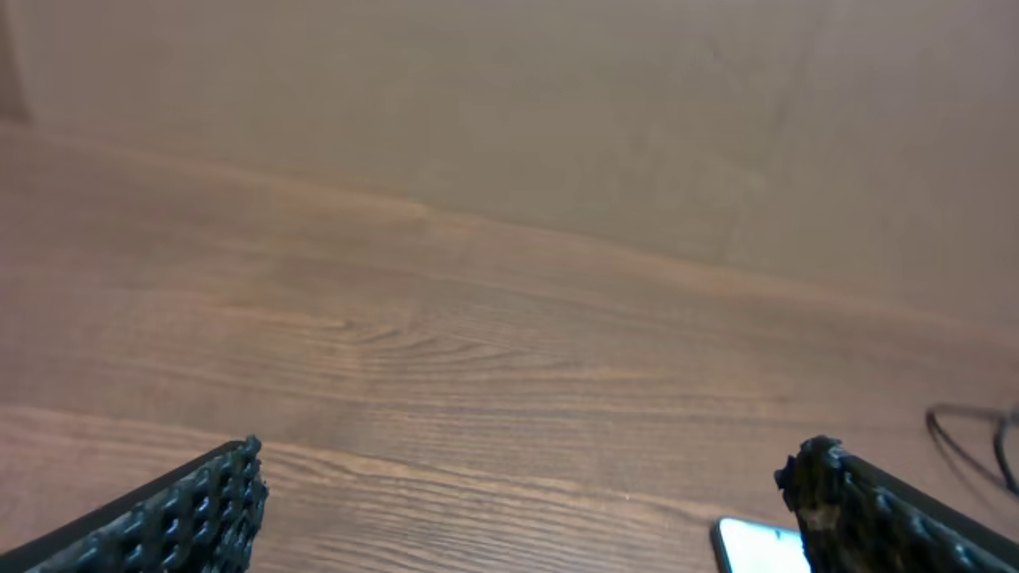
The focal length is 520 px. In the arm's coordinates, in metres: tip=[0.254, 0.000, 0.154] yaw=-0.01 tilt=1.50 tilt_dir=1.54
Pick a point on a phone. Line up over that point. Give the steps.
Phone: at (758, 548)
Going straight down, the gripper lands: below the image
Gap right in the image: about 0.180 m
Gap up in the image: about 0.112 m
Image right, in the arm's axes = (cos(yaw), sin(yaw)) = (cos(-0.01), sin(-0.01)) = (1.000, -0.010)
Image up, in the arm's axes = (-sin(yaw), cos(yaw)) = (0.010, 1.000)
Move = gap right * image right + gap up * image up = 0.180 * (1.000, -0.010) + 0.112 * (0.010, 1.000) = (0.181, 0.110) m
New position = tip + move = (0.254, 0.000) + (0.181, 0.110) = (0.435, 0.110) m
Length of the move = sqrt(0.181^2 + 0.110^2) = 0.212 m
Lined up to begin with (within 0.02 m)? 0.212 >= 0.02, so no
